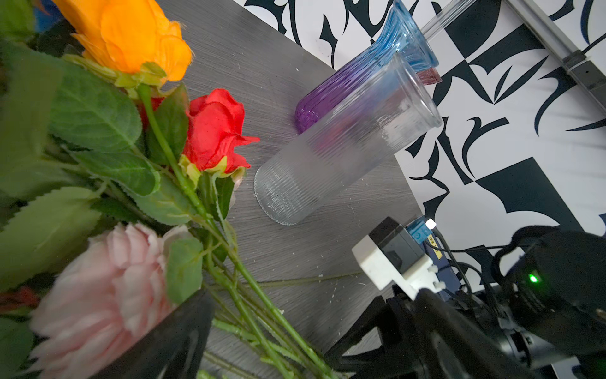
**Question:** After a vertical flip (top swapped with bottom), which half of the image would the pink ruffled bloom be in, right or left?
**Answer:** Left.

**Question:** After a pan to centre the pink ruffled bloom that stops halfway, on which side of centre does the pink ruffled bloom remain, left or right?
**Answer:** Left.

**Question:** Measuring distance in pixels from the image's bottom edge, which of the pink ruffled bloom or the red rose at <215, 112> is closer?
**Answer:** The pink ruffled bloom.

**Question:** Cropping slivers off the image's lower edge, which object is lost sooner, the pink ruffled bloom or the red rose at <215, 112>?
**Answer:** The pink ruffled bloom.

